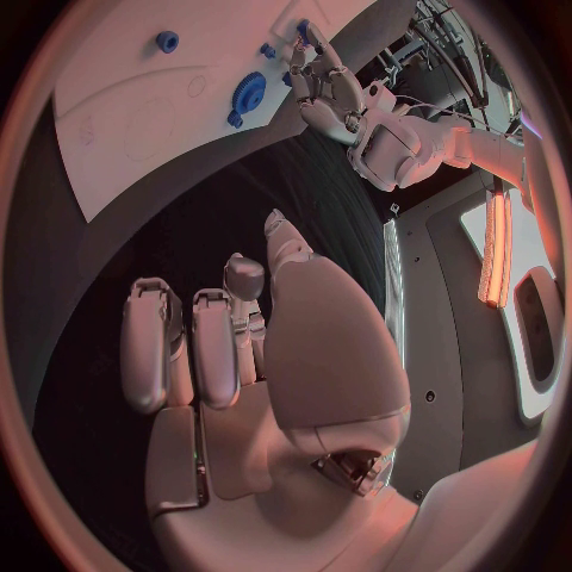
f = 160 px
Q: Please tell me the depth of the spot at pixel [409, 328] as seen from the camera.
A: 1.45 metres
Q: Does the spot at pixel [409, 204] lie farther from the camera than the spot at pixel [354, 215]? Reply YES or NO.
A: YES
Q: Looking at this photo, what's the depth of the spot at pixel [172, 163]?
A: 0.18 metres
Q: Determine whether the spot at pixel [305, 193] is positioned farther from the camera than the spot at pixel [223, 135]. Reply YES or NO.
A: YES
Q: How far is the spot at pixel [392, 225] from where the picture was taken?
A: 2.70 metres
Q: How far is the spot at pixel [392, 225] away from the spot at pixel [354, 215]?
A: 1.66 metres
